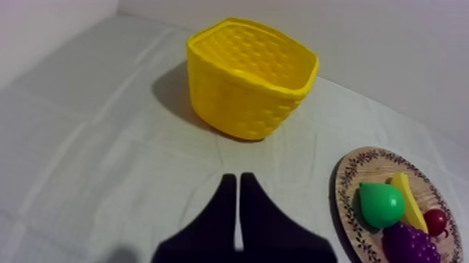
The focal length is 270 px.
1. If the photo were mistakenly rotated 180 degrees and then flipped top-to-bottom, which side of centre would the pear be on, left or right?
left
2. Comparing the pear with the yellow woven plastic basket @ (252,68), is it an error to call the pear the larger one?
yes
3. If a gripper carried one of them right in front of its camera, which would leave less of the scene visible, the yellow woven plastic basket @ (252,68) or the pear?
the yellow woven plastic basket
4. Scanning the photo from its right edge to its left, does the centre come after or before the banana?
after
5. If the camera turned away from the banana by mistake, from which edge of the view would the banana leave, right or left?
right
